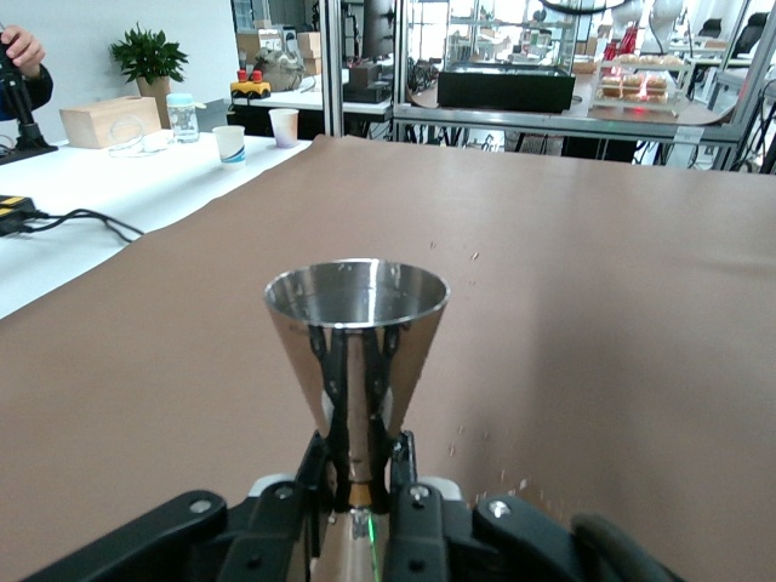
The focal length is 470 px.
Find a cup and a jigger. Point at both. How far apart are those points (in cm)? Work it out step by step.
Cup: at (230, 136), depth ≈ 102.9 cm
Jigger: at (367, 370), depth ≈ 10.4 cm
Difference across the image ≈ 50.7 cm
Depth difference = 102.9 − 10.4 = 92.5 cm
Straight-line distance = √(difference across the image² + depth difference²) = √(50.7² + 92.5²) = 105.5 cm
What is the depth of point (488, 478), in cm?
34.8
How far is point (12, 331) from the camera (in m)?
0.493
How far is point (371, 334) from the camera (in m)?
0.099
